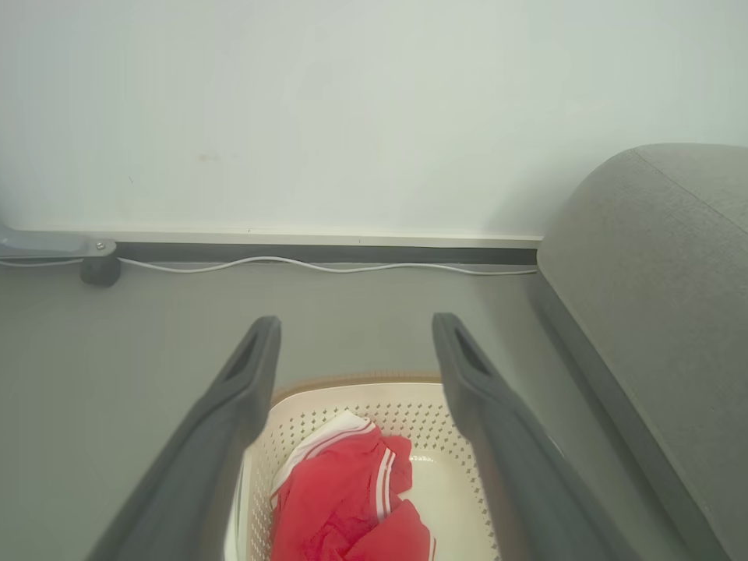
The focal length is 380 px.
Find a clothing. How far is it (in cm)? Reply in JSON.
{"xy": [341, 506], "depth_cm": 43.3}
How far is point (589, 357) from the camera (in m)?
0.579
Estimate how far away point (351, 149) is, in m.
0.643
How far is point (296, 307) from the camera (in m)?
0.704
